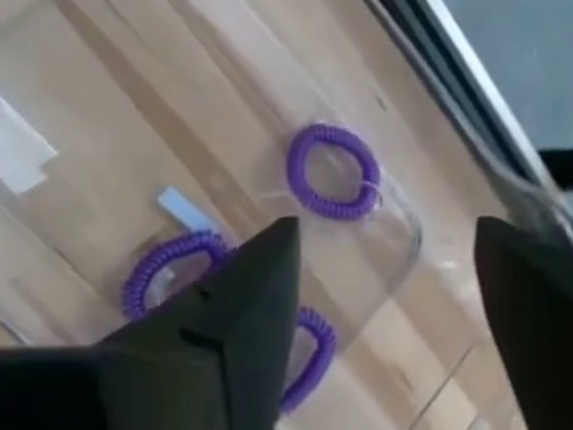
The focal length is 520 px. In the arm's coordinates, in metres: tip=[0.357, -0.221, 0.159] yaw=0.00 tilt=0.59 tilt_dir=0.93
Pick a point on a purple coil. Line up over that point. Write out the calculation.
Purple coil: pixel (315, 134)
Where the gripper would land: (243, 215)
Error right in the image ≈ 0.039 m
Error up in the image ≈ 0.045 m
Image right, in the arm's axes = (cos(yaw), sin(yaw)) = (cos(0.00), sin(0.00)) = (1.000, 0.000)
Image up, in the arm's axes = (-sin(yaw), cos(yaw)) = (0.000, 1.000)
Move = error right × image right + error up × image up = 0.039 × (1.000, 0.000) + 0.045 × (0.000, 1.000) = (0.039, 0.045) m
New position = tip + move = (0.357, -0.221) + (0.039, 0.045) = (0.396, -0.176) m
Distance to move = √(0.039² + 0.045²) = 0.060 m
Already lined up (within 0.02 m)? 0.060 ≥ 0.02, so no
